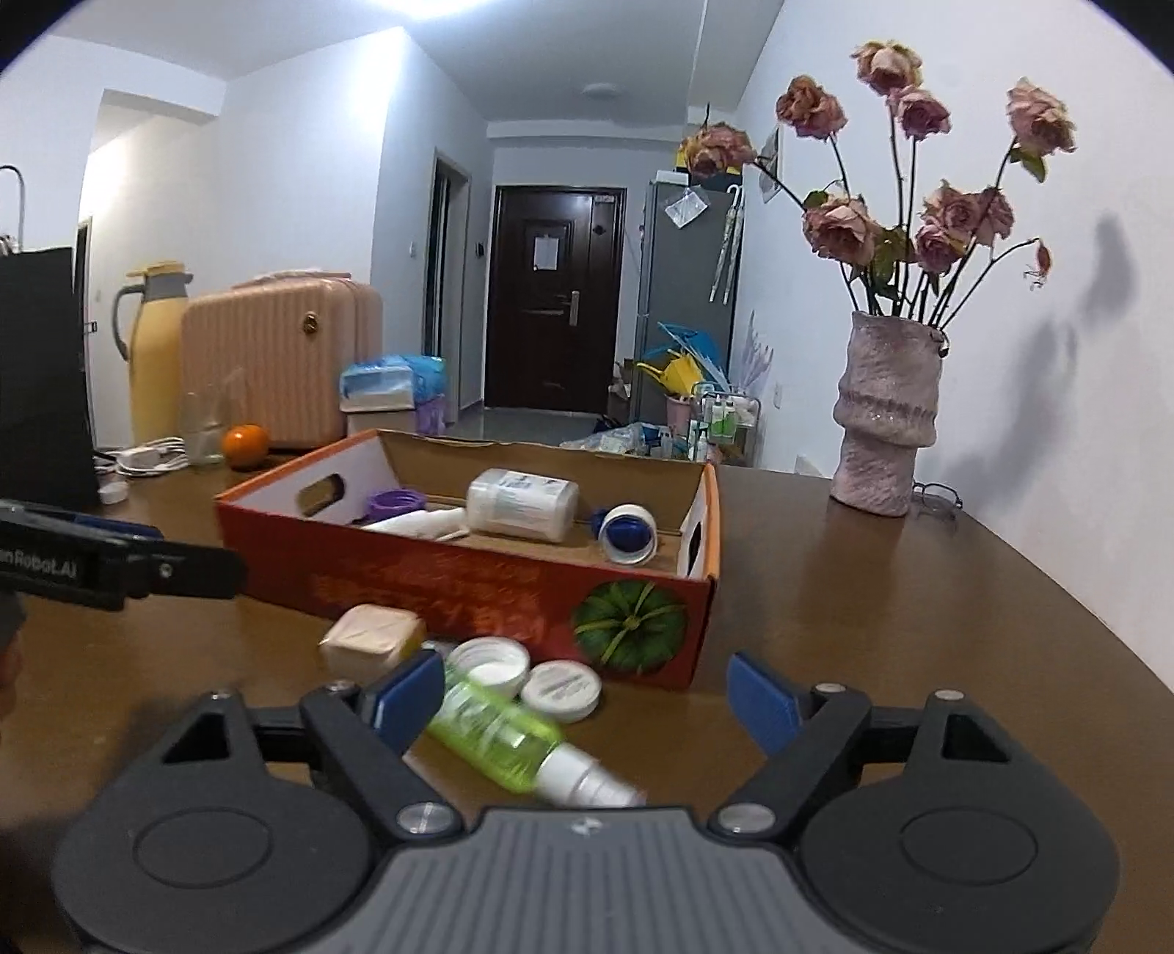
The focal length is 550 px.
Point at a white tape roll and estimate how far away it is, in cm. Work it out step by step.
Location: (633, 514)
Opposite edges: (599, 534), (657, 534)
Size in pixels = 657 - 599 = 58 px
True size ≈ 4.4 cm
Depth = focal length · true size / size in pixels = 550 · 4.4 / 58 = 41.7 cm
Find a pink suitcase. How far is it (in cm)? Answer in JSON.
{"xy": [291, 329], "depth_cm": 59.7}
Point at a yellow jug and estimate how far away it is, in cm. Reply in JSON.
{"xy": [152, 352], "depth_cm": 61.9}
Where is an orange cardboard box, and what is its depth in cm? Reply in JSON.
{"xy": [637, 624], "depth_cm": 27.4}
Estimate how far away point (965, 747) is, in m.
0.07
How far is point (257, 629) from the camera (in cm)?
30.1
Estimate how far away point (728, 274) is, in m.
2.83
